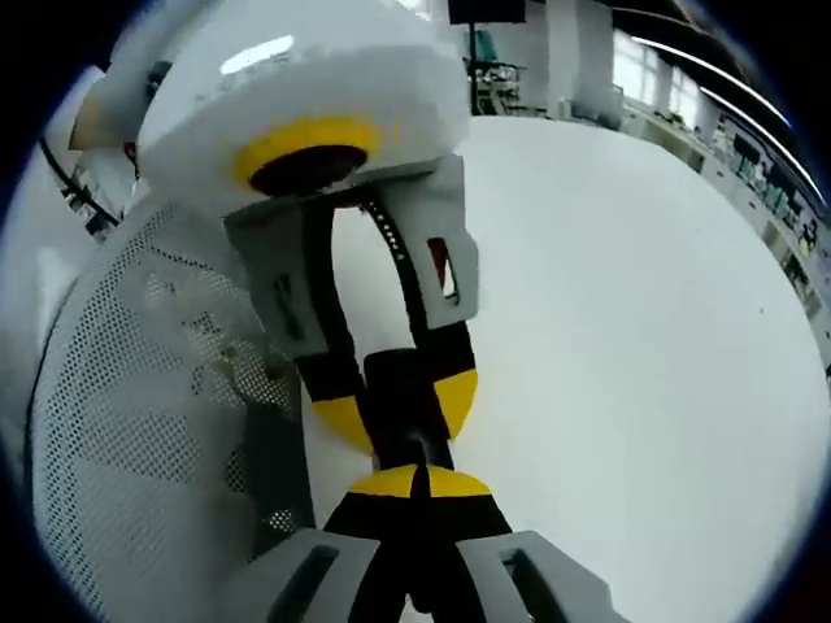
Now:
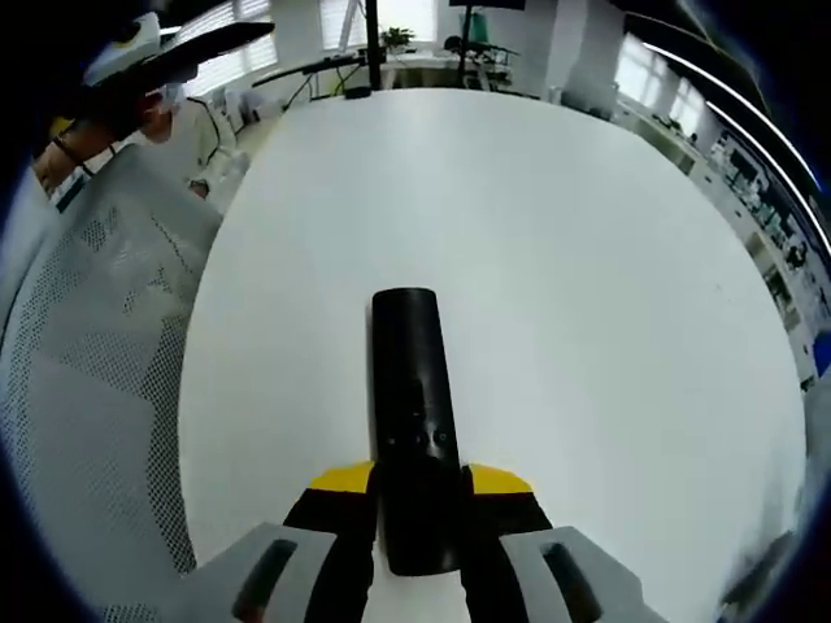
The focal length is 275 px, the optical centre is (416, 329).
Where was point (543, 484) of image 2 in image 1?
[665, 513]
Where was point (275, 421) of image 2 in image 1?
hidden
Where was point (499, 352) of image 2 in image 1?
[633, 413]
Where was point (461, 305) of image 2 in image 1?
[601, 374]
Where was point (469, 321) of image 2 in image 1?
[609, 389]
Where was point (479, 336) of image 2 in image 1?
[618, 402]
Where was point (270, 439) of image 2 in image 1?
hidden
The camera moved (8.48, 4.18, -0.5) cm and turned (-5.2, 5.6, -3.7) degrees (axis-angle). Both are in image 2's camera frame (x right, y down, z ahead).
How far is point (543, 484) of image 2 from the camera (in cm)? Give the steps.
Match in image 1: (665, 513)
Lens distortion: too large to triangulate
Estimated depth ≈ 13.1 cm
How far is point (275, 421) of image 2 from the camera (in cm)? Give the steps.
Match in image 1: hidden, so can't triangulate
Estimated depth ≈ 14.8 cm
